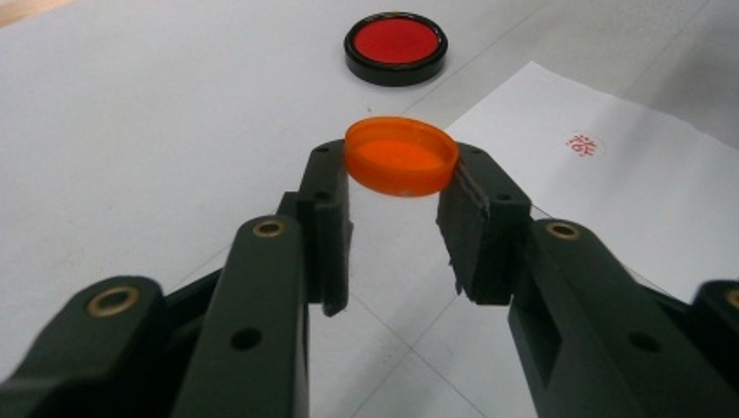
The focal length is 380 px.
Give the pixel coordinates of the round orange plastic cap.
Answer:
[403, 155]

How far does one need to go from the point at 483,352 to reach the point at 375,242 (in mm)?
65

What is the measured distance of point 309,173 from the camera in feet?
0.29

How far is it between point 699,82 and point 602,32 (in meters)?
0.07

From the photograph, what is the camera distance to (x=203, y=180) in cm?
20.1

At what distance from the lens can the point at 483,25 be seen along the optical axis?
0.28m

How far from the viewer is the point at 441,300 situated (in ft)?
0.53

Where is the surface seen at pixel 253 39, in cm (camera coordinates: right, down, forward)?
(-8.6, -12.6, 27.9)

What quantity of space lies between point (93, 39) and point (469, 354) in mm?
337

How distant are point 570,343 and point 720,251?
0.568 feet

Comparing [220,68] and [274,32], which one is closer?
[220,68]

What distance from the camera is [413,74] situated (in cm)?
23.6

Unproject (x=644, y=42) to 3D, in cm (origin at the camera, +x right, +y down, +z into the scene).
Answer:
(19.5, -11.8, 26.6)

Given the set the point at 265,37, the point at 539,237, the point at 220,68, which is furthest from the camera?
the point at 265,37

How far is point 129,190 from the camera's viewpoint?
0.20m

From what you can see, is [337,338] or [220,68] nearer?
[337,338]

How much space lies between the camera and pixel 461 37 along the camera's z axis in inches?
10.79

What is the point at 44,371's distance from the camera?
0.138 feet
